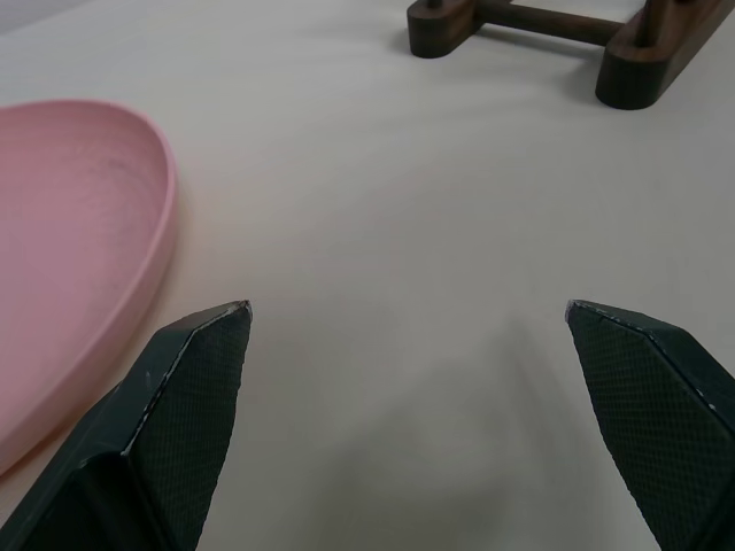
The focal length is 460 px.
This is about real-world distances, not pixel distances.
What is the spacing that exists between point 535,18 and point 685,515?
0.719 ft

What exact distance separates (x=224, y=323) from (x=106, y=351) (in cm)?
5.7

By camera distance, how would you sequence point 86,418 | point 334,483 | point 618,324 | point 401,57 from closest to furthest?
point 86,418 < point 618,324 < point 334,483 < point 401,57

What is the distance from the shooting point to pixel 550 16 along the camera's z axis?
0.209m

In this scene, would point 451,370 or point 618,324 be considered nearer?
point 618,324

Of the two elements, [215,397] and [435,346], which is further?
[435,346]

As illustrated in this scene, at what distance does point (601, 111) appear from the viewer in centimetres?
19.1

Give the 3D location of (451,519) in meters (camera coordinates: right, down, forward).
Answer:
(0.019, 0.054, 0.100)

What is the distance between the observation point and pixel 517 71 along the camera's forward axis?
21.9 cm

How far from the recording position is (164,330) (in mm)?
78

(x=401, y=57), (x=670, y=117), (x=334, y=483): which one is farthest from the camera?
(x=401, y=57)

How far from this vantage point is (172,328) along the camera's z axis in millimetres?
78

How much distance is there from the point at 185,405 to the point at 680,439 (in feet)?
0.241

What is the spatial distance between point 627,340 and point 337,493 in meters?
0.071

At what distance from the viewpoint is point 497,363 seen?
12.3 centimetres

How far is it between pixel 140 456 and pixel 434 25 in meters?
0.228

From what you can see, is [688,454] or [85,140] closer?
[688,454]

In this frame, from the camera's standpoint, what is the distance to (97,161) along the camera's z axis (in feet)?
0.650

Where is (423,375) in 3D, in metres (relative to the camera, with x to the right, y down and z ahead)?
(0.015, 0.027, 0.124)

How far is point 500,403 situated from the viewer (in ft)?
0.381

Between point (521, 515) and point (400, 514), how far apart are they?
27 mm

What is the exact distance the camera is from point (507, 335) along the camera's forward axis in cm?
12.8

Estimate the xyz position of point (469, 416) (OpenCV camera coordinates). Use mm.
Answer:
(26, 35, 115)
